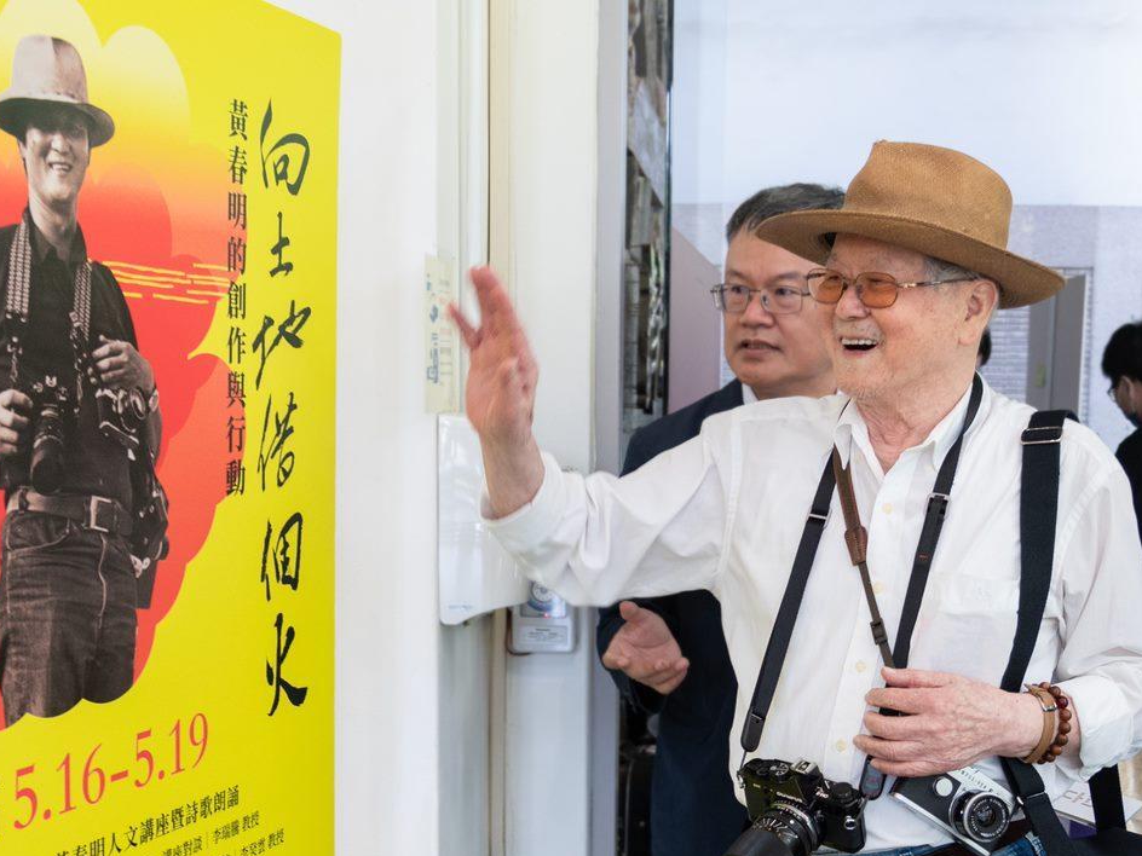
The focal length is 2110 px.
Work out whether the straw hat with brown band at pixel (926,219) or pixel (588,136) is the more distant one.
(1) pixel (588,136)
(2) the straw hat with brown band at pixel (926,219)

1

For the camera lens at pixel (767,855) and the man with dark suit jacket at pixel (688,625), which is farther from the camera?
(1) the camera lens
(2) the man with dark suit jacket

2

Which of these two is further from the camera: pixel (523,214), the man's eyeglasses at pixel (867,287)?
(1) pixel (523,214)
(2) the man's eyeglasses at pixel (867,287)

1

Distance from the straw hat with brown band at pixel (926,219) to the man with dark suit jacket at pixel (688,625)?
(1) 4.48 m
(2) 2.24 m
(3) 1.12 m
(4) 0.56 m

4

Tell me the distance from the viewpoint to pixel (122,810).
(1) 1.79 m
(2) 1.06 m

1

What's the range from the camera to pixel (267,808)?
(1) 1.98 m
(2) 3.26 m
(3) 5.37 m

1

